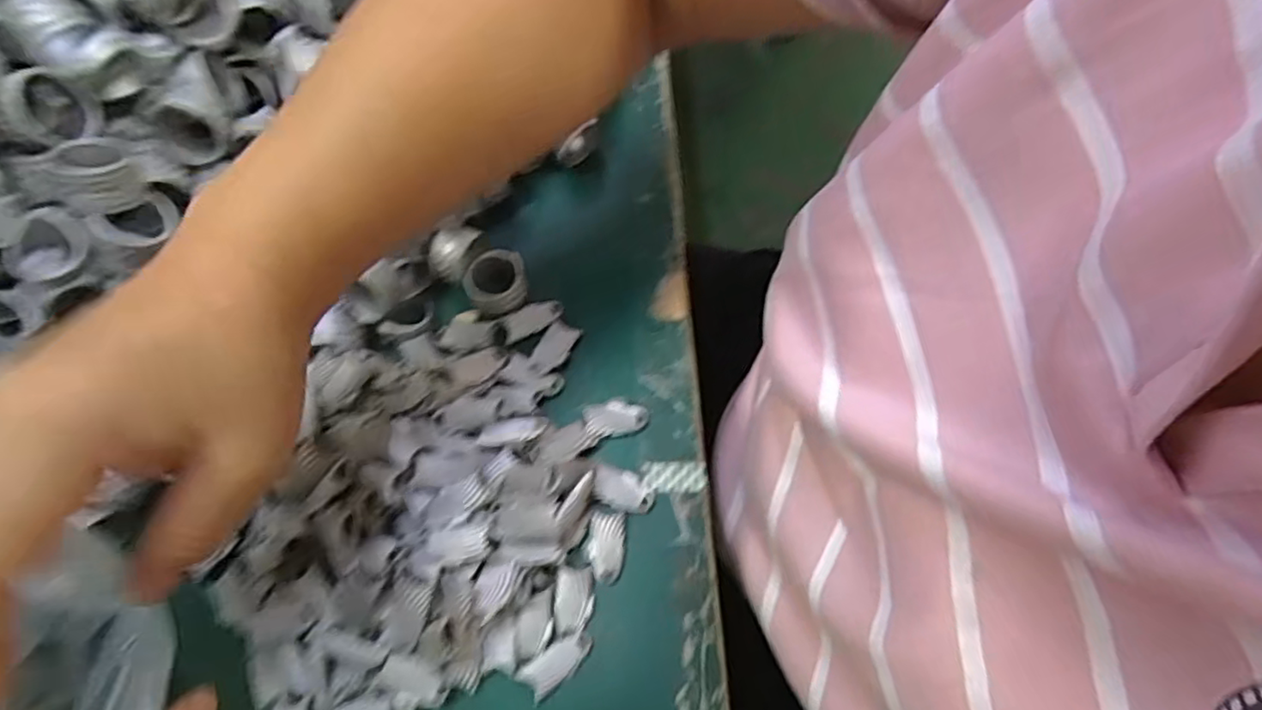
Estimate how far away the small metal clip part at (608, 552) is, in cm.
27.9
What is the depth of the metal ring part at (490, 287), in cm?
32.0
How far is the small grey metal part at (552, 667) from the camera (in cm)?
26.3
